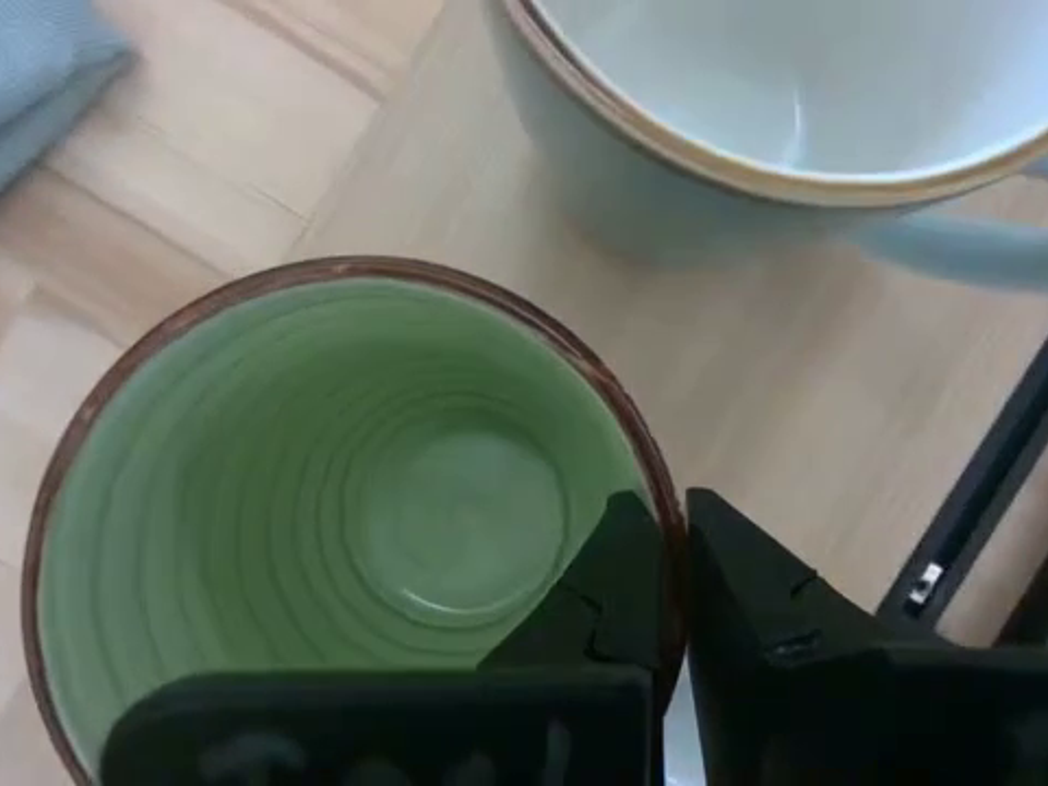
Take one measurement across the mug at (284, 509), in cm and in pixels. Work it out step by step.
Real size ≈ 8.4 cm
Edge pixels: (29, 543), (661, 460)
Size in pixels = √((661 - 29)² + (543 - 460)²) = 637 px
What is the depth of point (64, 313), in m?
0.236
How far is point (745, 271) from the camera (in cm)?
19.8
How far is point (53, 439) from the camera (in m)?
0.238
